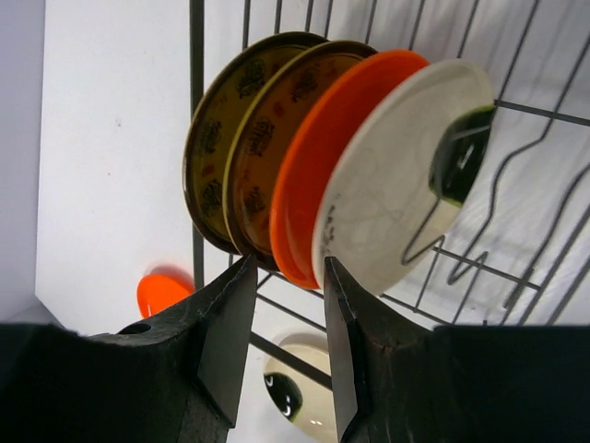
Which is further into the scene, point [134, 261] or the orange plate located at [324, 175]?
Point [134, 261] is the more distant one.
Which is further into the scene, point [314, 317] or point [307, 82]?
Point [314, 317] is the more distant one.
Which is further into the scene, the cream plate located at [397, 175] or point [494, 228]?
Point [494, 228] is the more distant one.
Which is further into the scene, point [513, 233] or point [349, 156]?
Point [513, 233] is the more distant one.
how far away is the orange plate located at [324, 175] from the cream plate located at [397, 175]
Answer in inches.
It's about 1.7 inches.
